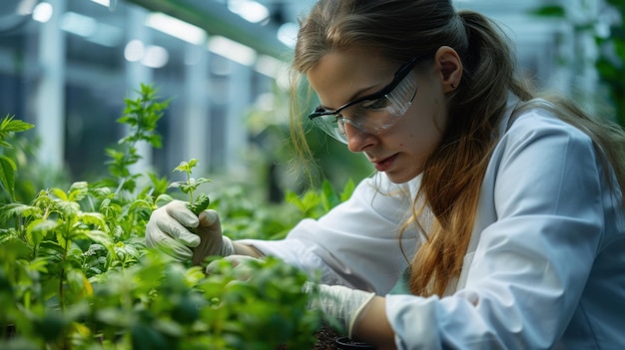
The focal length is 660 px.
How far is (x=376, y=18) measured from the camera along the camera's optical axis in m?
1.23

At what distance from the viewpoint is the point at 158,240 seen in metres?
1.19

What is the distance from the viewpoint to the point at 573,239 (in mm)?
988

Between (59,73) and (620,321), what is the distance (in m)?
4.71

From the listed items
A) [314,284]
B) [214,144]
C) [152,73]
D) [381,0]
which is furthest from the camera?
[214,144]

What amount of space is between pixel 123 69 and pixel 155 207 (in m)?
5.61

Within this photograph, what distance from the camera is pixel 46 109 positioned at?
4906 mm

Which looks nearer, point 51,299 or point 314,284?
point 314,284

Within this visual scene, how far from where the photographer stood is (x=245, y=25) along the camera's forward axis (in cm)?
247

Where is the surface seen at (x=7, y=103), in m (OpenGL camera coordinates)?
(-2.06, 0.49, -4.48)

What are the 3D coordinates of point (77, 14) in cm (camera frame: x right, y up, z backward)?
(-201, 137, -567)

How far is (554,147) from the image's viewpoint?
1.07 metres

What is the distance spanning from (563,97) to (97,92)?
5.44m

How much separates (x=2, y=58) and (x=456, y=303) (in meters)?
4.38

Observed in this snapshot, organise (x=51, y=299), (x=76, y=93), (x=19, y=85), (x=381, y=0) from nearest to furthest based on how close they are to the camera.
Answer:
(x=51, y=299)
(x=381, y=0)
(x=19, y=85)
(x=76, y=93)

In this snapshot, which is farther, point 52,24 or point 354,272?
point 52,24

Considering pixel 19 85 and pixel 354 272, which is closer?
pixel 354 272

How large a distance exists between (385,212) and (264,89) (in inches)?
331

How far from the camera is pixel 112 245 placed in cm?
100

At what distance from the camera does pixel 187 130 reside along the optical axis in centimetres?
814

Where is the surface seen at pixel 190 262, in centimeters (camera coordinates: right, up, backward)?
(-22, -16, -118)

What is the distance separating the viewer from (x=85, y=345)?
26.1 inches

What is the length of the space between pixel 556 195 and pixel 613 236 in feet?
0.70
